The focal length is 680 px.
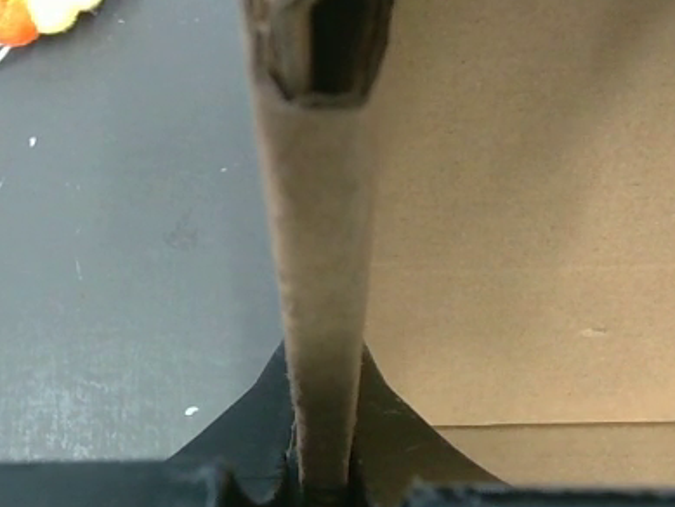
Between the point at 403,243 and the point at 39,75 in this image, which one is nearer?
the point at 403,243

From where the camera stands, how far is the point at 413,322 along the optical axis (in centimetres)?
15.5

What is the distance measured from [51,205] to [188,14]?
0.081m

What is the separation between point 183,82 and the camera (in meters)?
0.230

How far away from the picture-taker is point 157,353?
0.703 feet

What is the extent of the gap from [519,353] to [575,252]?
38mm

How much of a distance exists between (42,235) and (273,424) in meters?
0.161

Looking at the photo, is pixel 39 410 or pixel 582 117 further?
pixel 39 410

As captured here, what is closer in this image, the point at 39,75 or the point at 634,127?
the point at 634,127

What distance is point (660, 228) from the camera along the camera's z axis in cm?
13.2

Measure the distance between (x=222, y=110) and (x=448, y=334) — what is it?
0.379 ft

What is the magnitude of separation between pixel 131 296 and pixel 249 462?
15.1 centimetres

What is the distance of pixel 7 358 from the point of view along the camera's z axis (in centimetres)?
21.6

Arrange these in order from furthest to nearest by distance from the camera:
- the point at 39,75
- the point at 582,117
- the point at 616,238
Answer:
the point at 39,75
the point at 616,238
the point at 582,117

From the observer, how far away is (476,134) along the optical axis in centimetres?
11.5

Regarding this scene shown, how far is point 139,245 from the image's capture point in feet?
0.724

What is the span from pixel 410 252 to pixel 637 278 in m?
0.049

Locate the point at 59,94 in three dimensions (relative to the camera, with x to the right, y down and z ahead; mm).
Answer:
(-96, -55, 231)

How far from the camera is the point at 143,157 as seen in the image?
22.6 cm

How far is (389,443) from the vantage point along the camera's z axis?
0.085m

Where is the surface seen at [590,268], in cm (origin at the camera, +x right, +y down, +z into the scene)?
(5.2, 0.3, 14.1)

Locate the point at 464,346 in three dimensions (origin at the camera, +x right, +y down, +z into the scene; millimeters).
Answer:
(30, 22, 164)

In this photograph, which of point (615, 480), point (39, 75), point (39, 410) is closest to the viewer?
point (615, 480)
